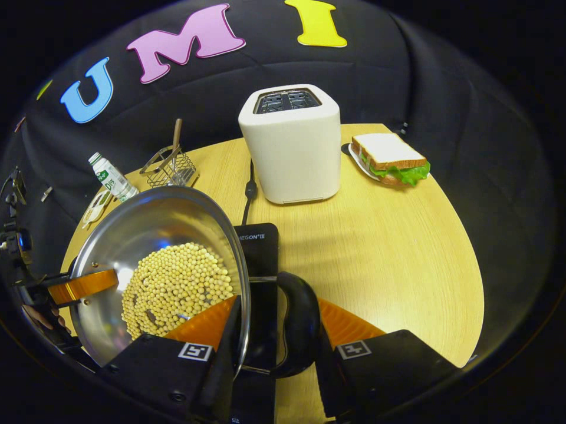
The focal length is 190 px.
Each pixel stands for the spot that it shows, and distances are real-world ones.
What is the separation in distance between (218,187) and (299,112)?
0.27 meters

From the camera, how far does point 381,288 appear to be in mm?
196

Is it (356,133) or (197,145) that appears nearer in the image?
(356,133)

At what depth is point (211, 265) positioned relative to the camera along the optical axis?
0.18m

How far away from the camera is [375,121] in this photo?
644 millimetres

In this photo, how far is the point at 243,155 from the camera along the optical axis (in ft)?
1.50

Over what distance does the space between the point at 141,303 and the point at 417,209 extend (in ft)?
1.40

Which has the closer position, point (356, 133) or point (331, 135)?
point (331, 135)

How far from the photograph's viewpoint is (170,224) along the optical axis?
199 mm

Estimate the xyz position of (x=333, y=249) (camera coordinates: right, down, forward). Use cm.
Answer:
(7.0, 5.8, 24.7)

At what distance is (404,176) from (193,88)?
2.199ft

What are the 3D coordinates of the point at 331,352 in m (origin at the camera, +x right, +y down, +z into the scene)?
(0.023, 0.070, 0.060)

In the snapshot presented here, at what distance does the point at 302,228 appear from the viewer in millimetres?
280

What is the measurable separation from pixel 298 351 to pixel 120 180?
57.4 cm

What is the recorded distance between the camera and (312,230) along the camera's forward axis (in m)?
0.27

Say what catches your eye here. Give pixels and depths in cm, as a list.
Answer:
- pot [152, 235]: 20.3 cm

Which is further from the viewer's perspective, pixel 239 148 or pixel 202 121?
pixel 202 121

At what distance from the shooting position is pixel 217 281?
0.562 feet
